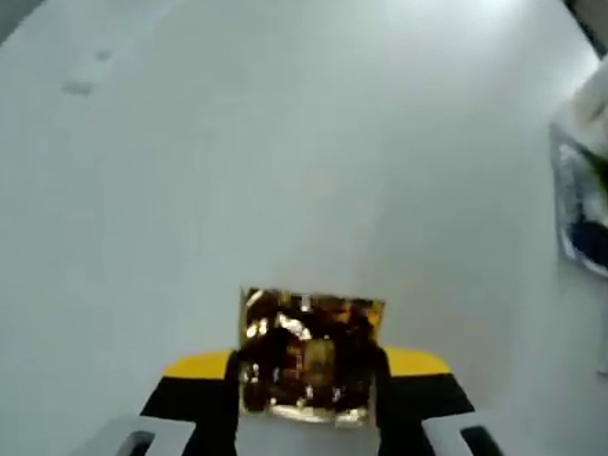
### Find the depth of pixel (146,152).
15.9 centimetres

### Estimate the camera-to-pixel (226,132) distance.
16.3 centimetres

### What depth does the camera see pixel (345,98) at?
17.1 centimetres

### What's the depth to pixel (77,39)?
21.3 centimetres

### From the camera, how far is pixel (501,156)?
16.1 centimetres

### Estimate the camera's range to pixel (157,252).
14.1 centimetres

